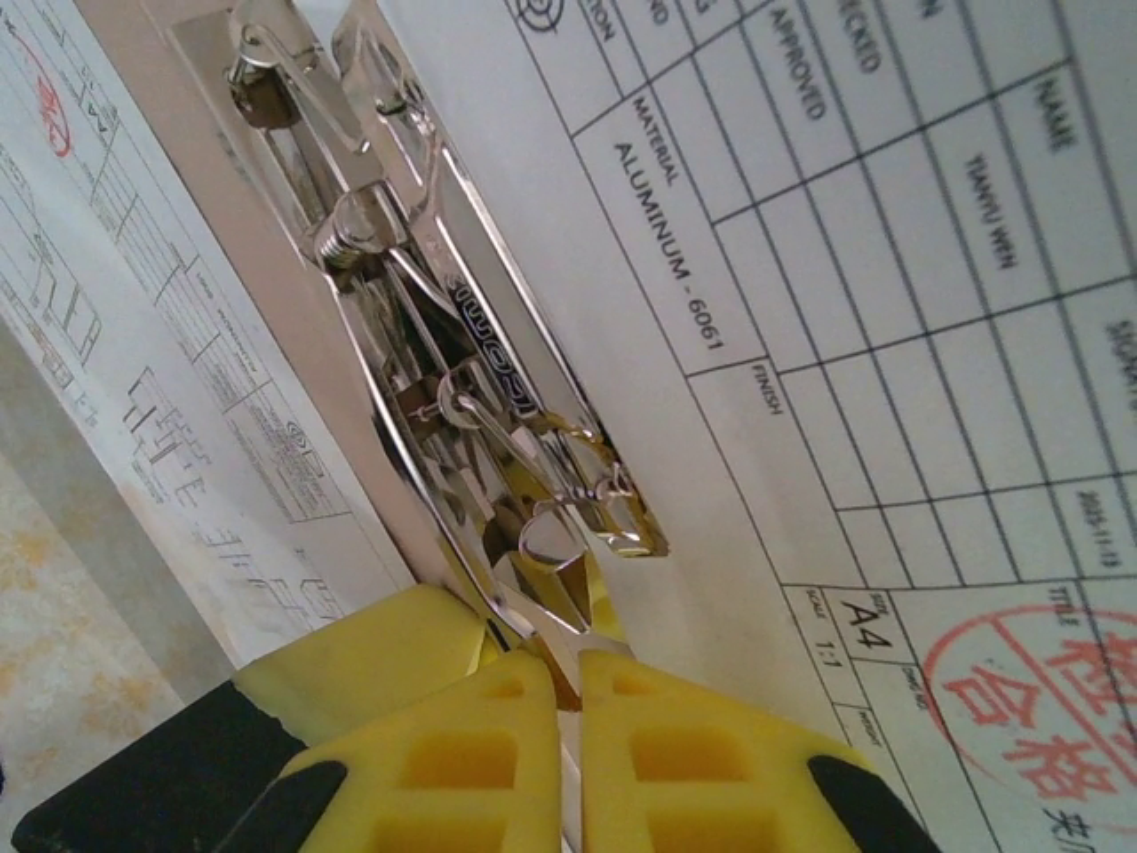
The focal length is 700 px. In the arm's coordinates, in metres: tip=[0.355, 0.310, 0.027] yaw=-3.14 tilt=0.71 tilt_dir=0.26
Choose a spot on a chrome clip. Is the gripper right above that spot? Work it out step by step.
Chrome clip: pixel (464, 365)
Going straight down, the gripper lands at: (618, 639)
Gap right in the image: about -0.026 m
Gap up in the image: about 0.036 m
Image right, in the arm's axes = (cos(yaw), sin(yaw)) = (cos(-3.14), sin(-3.14)) = (-1.000, -0.002)
Image up, in the arm's axes = (-sin(yaw), cos(yaw)) = (0.002, -1.000)
Move = gap right * image right + gap up * image up = -0.026 * (-1.000, -0.002) + 0.036 * (0.002, -1.000) = (0.026, -0.036) m
Target = tip + move = (0.355, 0.310) + (0.026, -0.036) = (0.381, 0.274) m
Length of the move = sqrt(0.026^2 + (-0.036)^2) = 0.044 m
Lined up (within 0.02 m)? 0.044 >= 0.02, so no
